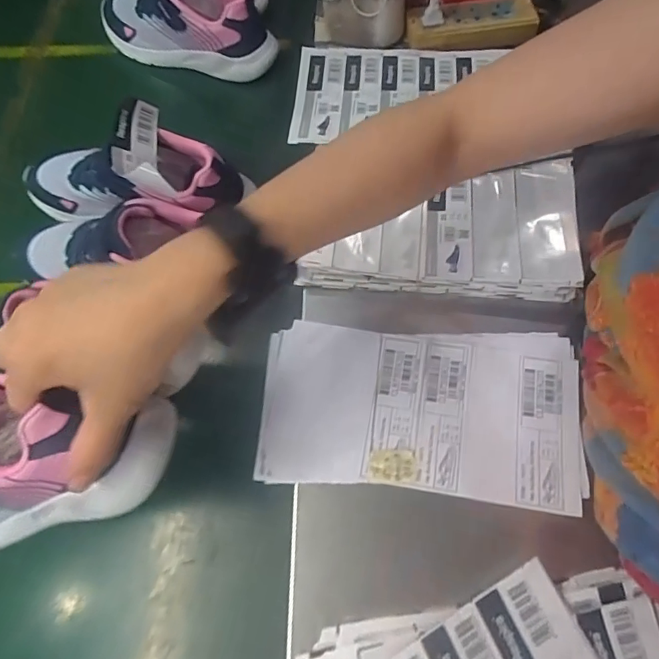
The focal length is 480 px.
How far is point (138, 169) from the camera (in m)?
0.44
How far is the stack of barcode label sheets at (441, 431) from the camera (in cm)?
41.6
